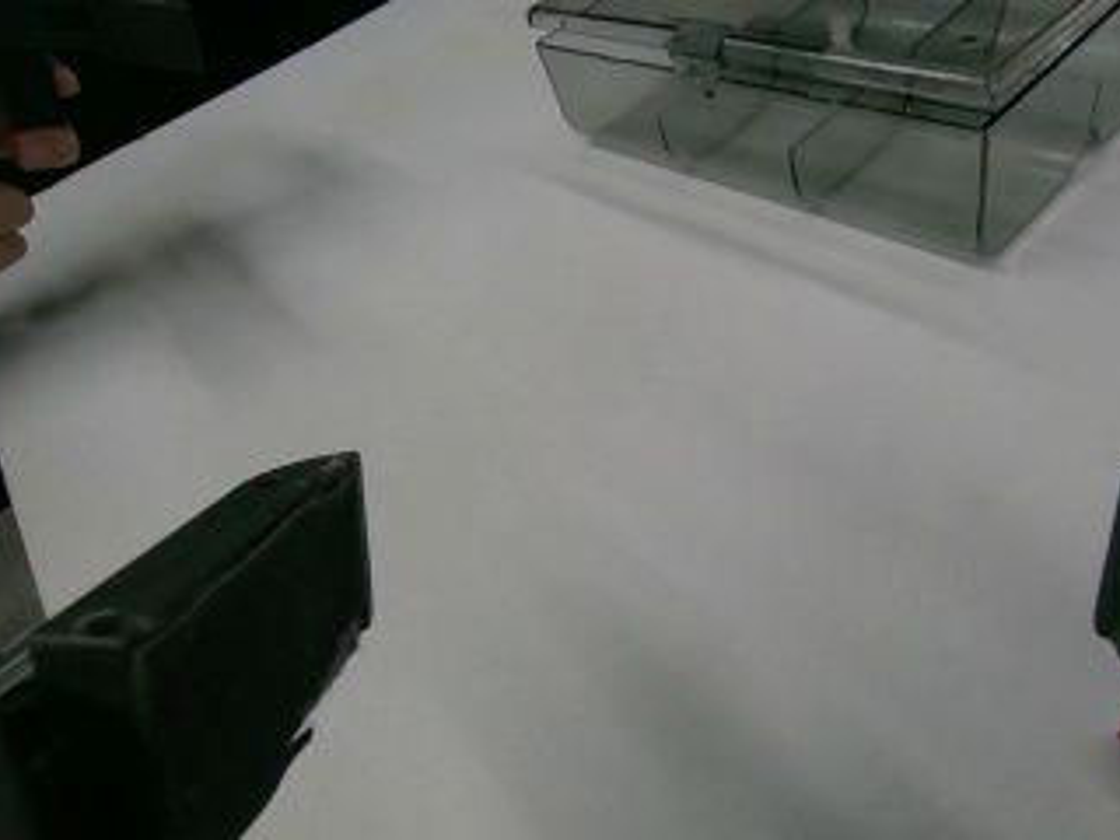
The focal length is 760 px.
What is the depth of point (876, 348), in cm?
19.9
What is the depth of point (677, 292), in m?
0.237
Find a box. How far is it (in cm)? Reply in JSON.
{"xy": [904, 113], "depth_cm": 19.1}
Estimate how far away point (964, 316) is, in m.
0.198
